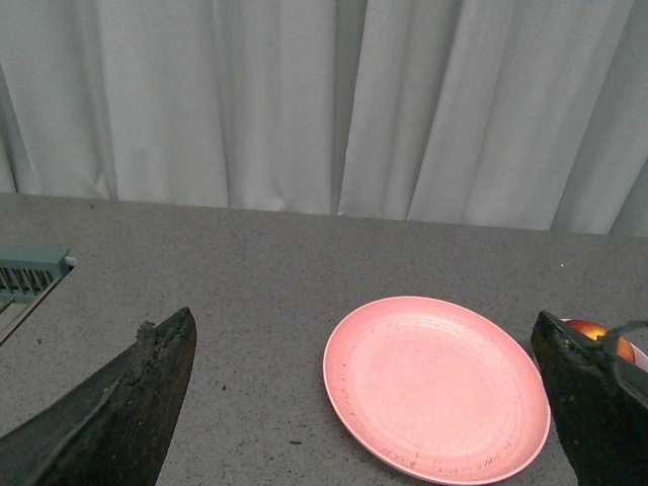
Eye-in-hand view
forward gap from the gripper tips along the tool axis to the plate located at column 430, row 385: 9 inches
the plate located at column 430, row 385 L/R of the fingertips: right
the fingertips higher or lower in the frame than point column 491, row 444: higher
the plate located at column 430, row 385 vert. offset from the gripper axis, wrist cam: down: 11 inches
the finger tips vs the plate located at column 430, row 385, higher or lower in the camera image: higher
